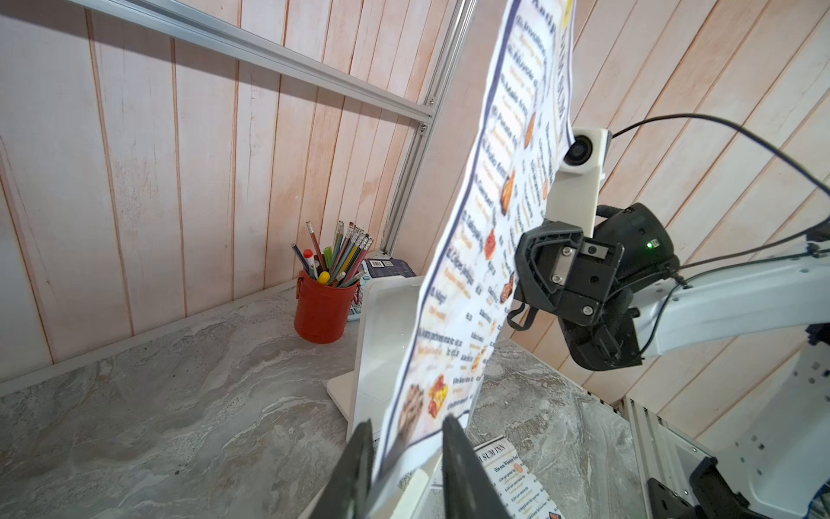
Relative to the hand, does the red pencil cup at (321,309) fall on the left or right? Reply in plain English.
From the hand's current position, the red pencil cup at (321,309) is to the left.
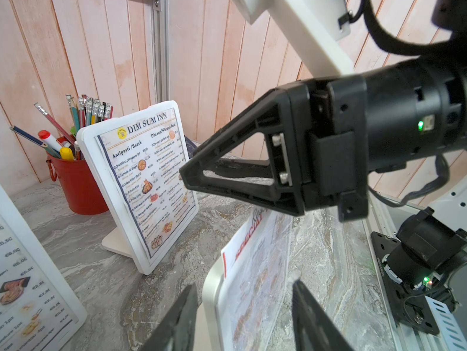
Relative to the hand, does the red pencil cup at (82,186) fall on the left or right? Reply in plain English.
From the hand's current position, the red pencil cup at (82,186) is to the left.
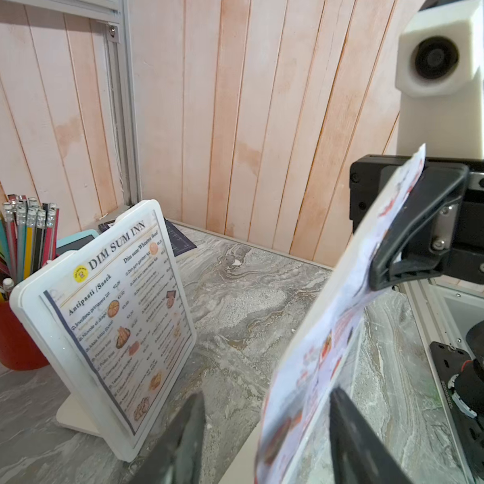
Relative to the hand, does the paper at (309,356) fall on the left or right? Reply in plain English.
From the hand's current position, the paper at (309,356) is to the right.
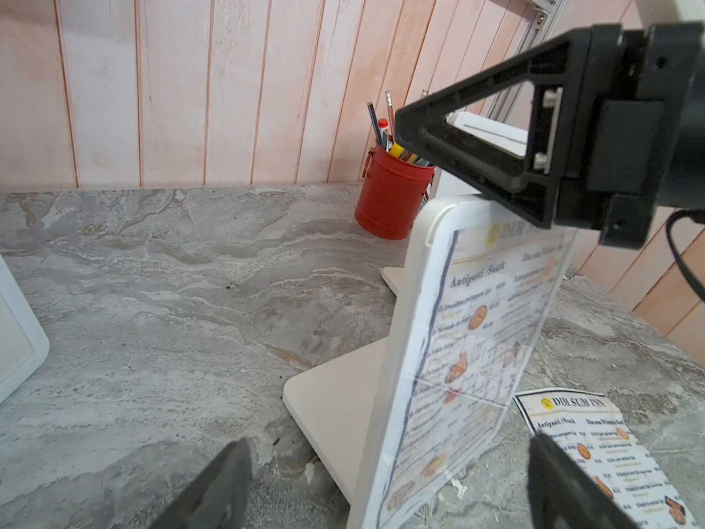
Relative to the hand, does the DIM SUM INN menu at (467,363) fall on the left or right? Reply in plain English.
From the hand's current position, the DIM SUM INN menu at (467,363) is to the right.
